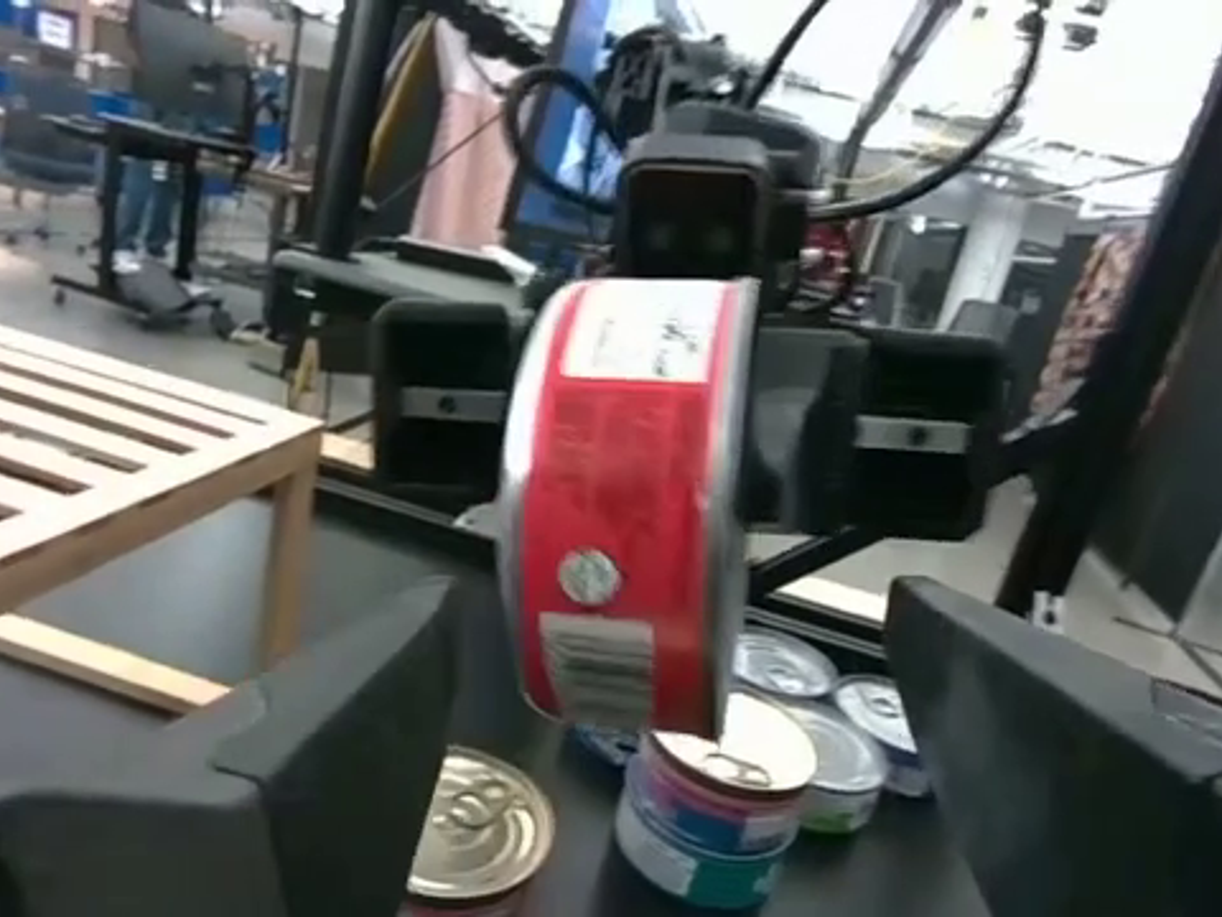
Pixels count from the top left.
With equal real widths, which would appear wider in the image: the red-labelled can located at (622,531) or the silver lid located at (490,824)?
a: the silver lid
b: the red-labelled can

b

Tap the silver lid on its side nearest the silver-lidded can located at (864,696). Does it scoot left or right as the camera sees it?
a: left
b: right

a

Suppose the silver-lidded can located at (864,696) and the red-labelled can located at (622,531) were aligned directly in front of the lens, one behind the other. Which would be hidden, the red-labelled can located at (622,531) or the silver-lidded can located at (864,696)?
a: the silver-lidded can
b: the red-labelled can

a

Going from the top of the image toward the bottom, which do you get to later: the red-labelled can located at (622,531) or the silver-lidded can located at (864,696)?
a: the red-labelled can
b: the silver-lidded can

b

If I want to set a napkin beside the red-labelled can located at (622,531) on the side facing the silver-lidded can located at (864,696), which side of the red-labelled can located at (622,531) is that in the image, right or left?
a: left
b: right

b

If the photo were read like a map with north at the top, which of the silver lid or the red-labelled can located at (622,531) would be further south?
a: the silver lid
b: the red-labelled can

a

